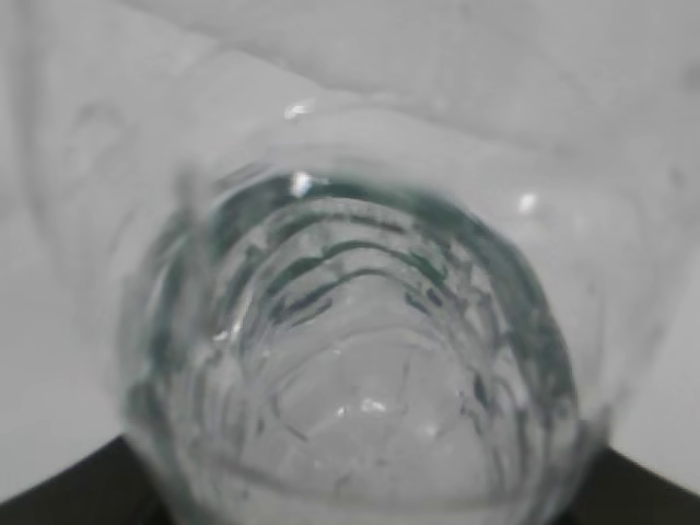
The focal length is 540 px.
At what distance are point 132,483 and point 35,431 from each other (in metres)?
0.163

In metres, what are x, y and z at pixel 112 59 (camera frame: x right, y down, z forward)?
(-0.153, -0.117, 0.345)

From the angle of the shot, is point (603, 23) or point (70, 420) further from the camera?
point (603, 23)

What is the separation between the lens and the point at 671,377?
0.892 feet

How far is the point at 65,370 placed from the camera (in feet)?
0.714

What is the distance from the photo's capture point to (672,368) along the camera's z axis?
0.277 m

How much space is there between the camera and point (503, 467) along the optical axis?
7.7 cm

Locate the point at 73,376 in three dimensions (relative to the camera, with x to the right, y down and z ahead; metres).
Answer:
(-0.111, 0.053, 0.216)

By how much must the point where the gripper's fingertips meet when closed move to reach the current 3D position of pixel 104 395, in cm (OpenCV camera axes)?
(-9.6, 3.4, 9.1)

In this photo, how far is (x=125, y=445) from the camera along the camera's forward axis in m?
0.077

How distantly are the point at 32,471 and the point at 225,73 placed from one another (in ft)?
0.769

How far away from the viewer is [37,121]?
0.294m

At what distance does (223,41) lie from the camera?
1.187 feet

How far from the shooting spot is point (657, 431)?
24.6 cm

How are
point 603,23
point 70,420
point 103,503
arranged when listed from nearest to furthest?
point 103,503 < point 70,420 < point 603,23

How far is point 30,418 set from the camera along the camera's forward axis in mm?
201

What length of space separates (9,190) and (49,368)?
0.124 m

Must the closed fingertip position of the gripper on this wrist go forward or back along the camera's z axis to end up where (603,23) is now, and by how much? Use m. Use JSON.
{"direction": "forward", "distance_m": 0.224}

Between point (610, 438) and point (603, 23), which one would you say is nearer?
point (610, 438)

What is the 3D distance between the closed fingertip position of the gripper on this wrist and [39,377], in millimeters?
156

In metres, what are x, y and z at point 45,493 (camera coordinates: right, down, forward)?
(-0.037, 0.030, 0.065)

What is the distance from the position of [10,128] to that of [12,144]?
19 mm

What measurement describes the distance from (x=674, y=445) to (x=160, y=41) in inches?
14.76

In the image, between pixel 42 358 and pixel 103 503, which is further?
pixel 42 358

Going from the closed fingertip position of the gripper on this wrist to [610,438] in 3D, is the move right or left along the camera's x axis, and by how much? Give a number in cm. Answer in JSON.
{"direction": "right", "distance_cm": 11.6}

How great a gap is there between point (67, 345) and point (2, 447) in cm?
4.6

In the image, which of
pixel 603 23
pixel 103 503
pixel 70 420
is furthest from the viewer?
pixel 603 23
